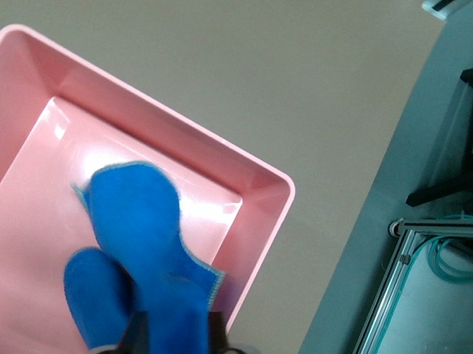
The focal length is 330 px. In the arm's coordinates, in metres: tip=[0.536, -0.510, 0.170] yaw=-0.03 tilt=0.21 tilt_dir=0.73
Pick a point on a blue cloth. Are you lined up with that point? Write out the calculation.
Blue cloth: pixel (143, 269)
Where the gripper would land: (175, 317)
Error right in the image ≈ -0.017 m
Error up in the image ≈ 0.018 m
Image right, in the arm's axes = (cos(yaw), sin(yaw)) = (cos(-0.03), sin(-0.03)) = (1.000, -0.030)
Image up, in the arm's axes = (-sin(yaw), cos(yaw)) = (0.030, 1.000)
Move = error right × image right + error up × image up = -0.017 × (1.000, -0.030) + 0.018 × (0.030, 1.000) = (-0.016, 0.019) m
New position = tip + move = (0.536, -0.510) + (-0.016, 0.019) = (0.520, -0.491) m
Length of the move = √((-0.016)² + 0.019²) = 0.025 m
Lined up (within 0.02 m)? 0.025 ≥ 0.02, so no
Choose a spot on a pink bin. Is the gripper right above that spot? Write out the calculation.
Pink bin: pixel (39, 117)
Where the gripper would land: (175, 317)
Error right in the image ≈ -0.116 m
Error up in the image ≈ 0.153 m
Image right, in the arm's axes = (cos(yaw), sin(yaw)) = (cos(-0.03), sin(-0.03)) = (1.000, -0.030)
Image up, in the arm's axes = (-sin(yaw), cos(yaw)) = (0.030, 1.000)
Move = error right × image right + error up × image up = -0.116 × (1.000, -0.030) + 0.153 × (0.030, 1.000) = (-0.111, 0.156) m
New position = tip + move = (0.536, -0.510) + (-0.111, 0.156) = (0.425, -0.354) m
Length of the move = √((-0.111)² + 0.156²) = 0.191 m
Lined up (within 0.02 m)? 0.191 ≥ 0.02, so no
